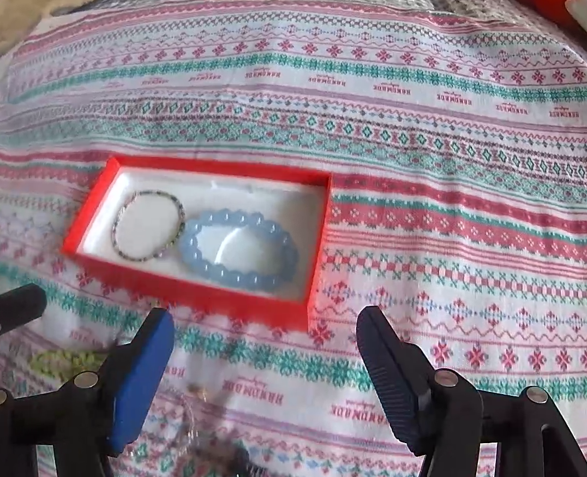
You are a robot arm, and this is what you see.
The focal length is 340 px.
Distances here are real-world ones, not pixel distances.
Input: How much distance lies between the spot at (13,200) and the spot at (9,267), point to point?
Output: 9.2 cm
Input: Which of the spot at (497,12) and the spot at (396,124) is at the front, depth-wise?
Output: the spot at (396,124)
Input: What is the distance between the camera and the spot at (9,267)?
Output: 22.7 cm
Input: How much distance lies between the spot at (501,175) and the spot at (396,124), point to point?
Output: 11.4 cm
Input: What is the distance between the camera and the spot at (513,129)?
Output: 28.9 cm
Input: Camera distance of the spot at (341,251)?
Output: 24.5 cm
